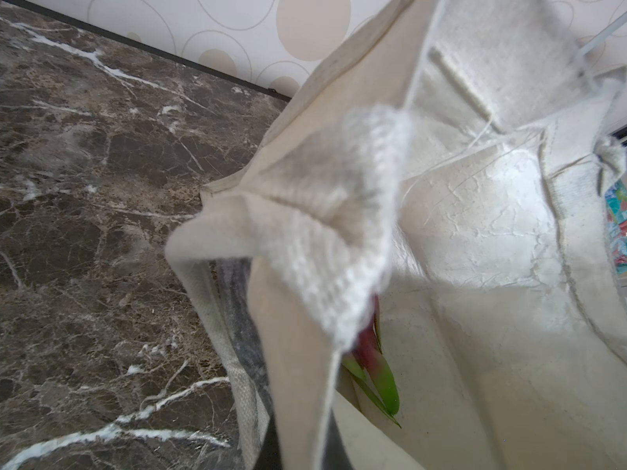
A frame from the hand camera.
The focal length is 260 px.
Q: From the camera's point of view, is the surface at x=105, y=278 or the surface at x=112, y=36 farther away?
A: the surface at x=112, y=36
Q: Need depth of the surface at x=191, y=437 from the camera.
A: 21.2 centimeters
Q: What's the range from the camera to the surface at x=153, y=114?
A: 30.3 centimeters
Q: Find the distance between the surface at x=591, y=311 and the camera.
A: 23.8 centimeters
